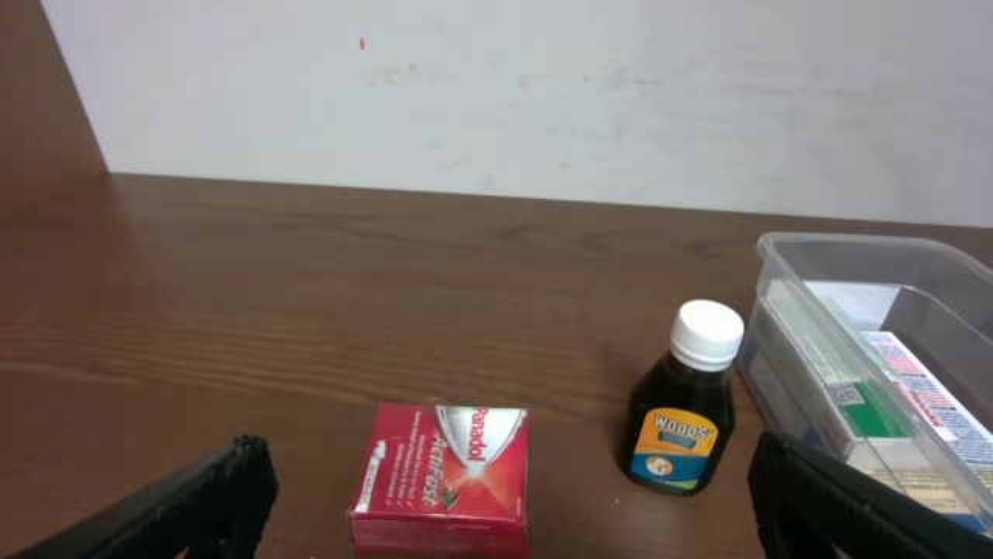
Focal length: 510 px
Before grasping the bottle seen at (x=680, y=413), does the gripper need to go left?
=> Nope.
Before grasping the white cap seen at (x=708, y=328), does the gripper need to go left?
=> Nope.
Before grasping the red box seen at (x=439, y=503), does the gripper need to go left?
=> Yep.
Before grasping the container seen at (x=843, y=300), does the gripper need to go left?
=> Nope.
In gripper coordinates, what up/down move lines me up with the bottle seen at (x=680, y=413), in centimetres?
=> The up/down offset of the bottle seen at (x=680, y=413) from the tool axis, in the tool frame, is 9.5 cm down.
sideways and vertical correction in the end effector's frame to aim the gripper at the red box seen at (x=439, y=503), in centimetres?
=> The in-plane displacement from the gripper axis to the red box seen at (x=439, y=503) amounts to 2.8 cm to the left and 12.7 cm down.
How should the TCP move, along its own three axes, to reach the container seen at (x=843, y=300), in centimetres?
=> The TCP reaches the container seen at (x=843, y=300) after a tool-frame translation of 24.3 cm to the right, 9.6 cm down and 24.2 cm forward.
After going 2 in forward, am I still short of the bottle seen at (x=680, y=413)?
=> Yep.
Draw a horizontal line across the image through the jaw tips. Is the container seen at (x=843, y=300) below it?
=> Nope.
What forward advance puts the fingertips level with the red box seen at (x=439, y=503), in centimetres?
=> Estimated 9.7 cm.
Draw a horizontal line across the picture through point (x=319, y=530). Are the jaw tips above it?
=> Yep.
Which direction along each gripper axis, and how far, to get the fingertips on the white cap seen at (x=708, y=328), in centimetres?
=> It's 9.5 cm to the right, 4.8 cm down and 12.6 cm forward.
